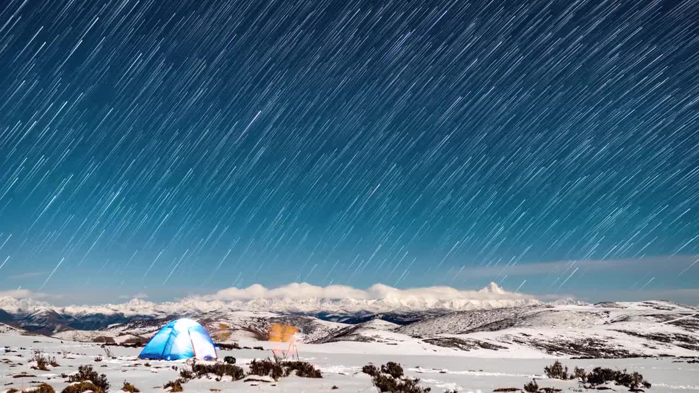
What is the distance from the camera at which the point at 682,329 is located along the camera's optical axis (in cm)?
7450

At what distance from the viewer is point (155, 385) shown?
12164 mm

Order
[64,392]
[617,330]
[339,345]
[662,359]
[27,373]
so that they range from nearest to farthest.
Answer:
[64,392], [27,373], [662,359], [339,345], [617,330]

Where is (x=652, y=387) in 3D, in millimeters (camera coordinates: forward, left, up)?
(13852, -10209, -6435)

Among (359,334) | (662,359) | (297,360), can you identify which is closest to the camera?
(297,360)

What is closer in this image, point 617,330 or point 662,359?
point 662,359

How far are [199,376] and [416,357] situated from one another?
1875 centimetres

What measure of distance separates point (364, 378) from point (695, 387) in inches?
447

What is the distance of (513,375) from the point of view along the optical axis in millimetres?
17266

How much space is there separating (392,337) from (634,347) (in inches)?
1318

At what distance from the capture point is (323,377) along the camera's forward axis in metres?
14.7

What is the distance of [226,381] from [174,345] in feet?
28.3

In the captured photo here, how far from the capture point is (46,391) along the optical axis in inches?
399

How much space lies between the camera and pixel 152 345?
67.2ft

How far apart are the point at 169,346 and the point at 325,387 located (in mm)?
11588

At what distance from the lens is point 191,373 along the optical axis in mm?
14031

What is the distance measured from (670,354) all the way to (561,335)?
45.7 feet

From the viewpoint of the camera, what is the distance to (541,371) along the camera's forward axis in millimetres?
19781

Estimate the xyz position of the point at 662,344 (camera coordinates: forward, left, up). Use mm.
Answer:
(59469, -45253, -21382)

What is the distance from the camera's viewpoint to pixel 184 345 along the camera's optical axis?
20375 mm

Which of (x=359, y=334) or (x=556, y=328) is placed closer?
(x=359, y=334)

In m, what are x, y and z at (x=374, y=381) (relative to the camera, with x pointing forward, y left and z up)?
(12.77, -0.77, -5.74)
